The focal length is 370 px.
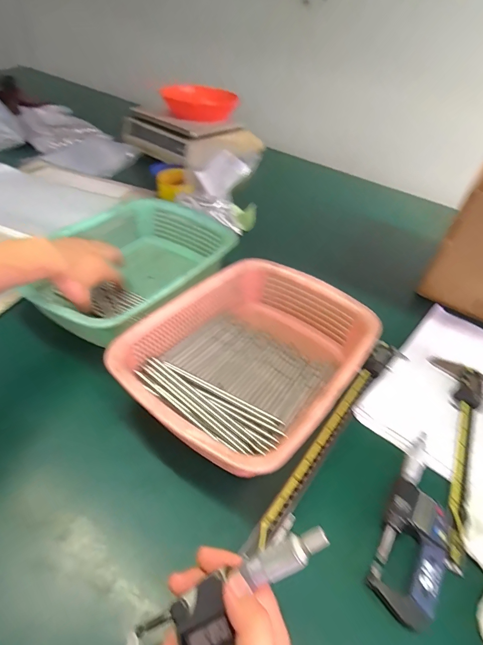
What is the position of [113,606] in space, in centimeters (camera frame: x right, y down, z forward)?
(-10.0, 22.2, 28.6)

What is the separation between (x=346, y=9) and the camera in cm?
136.1

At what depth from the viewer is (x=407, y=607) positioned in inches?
11.69

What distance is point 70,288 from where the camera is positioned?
0.455 m

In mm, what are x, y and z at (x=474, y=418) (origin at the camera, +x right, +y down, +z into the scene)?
(287, 118, 452)

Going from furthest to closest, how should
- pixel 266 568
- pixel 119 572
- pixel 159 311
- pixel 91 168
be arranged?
pixel 91 168, pixel 159 311, pixel 119 572, pixel 266 568

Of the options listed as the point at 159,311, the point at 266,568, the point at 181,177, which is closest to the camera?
the point at 266,568

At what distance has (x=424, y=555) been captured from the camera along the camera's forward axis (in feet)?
1.066

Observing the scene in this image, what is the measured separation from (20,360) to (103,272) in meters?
0.150

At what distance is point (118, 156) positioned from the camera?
927 mm

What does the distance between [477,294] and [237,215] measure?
0.476 m

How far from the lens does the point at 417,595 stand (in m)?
0.303

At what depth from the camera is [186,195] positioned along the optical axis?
0.760 m

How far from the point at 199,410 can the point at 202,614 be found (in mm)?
188

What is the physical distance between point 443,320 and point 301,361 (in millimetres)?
277

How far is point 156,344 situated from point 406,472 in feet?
1.018

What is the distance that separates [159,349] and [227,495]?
18.6cm

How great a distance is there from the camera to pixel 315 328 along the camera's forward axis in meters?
0.534

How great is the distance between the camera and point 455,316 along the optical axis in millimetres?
607

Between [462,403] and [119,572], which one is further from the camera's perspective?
[462,403]

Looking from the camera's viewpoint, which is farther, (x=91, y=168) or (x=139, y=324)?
(x=91, y=168)

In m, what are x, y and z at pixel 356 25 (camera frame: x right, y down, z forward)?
(0.438, -1.134, 1.404)

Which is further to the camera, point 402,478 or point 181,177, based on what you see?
point 181,177
